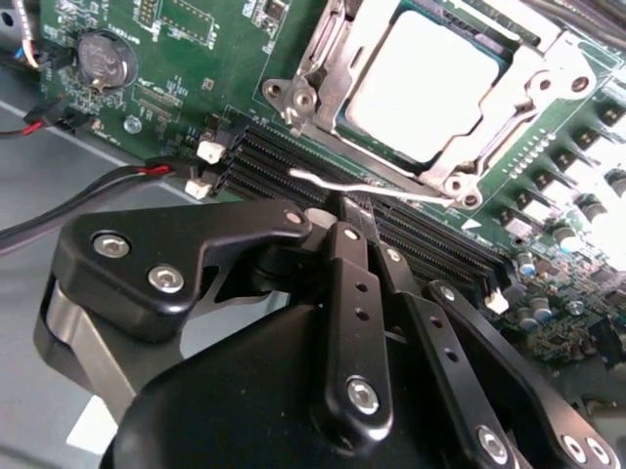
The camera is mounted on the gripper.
Query: Is the lowered silvery windowed cpu cover @ (533, 98) less than 25cm from the camera?
Result: yes
Query: Report the depth value at the spot at (185, 81).
Result: 15.7cm
Query: What's the depth of the spot at (569, 412) in this frame?
Result: 8.7cm
Query: Now determine: the spot at (584, 360) or the pale square cpu @ (421, 82), which is farther from the camera?
Result: the spot at (584, 360)
